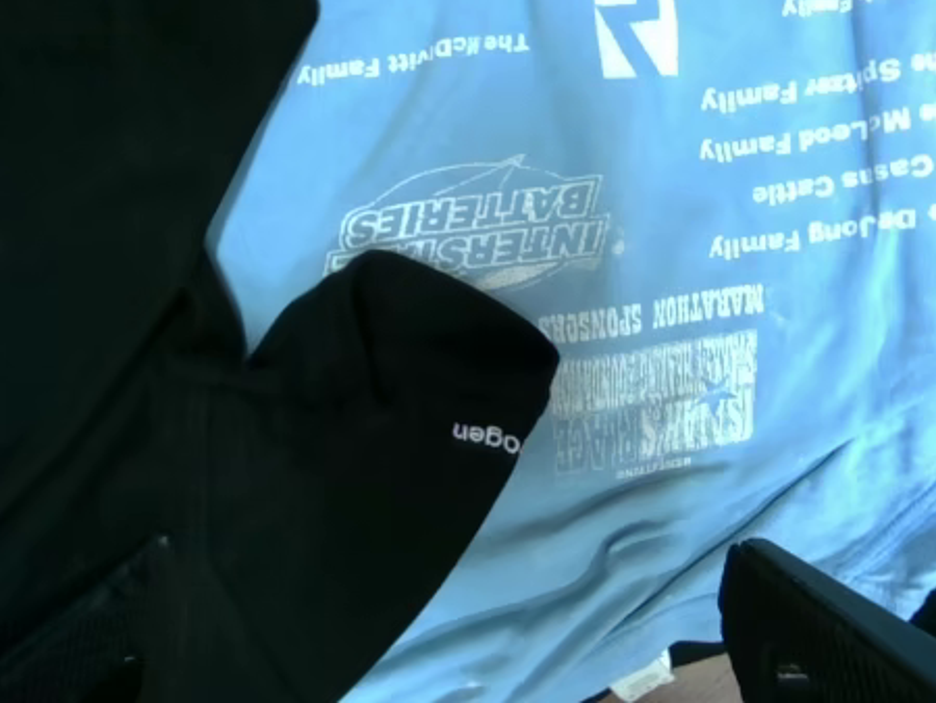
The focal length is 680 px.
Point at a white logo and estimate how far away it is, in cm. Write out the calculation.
Pixel: (635, 17)
Edges: (595, 26), (676, 22)
Size in pixels = √((676 − 595)² + (26 − 22)²) = 81 px
Actual size ≈ 3.3 cm
Depth = focal length × actual size / size in pixels = 680 × 3.3 / 81 = 27.7 cm
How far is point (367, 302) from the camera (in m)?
0.268
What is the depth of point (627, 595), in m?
0.291
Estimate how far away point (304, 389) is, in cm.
26.7
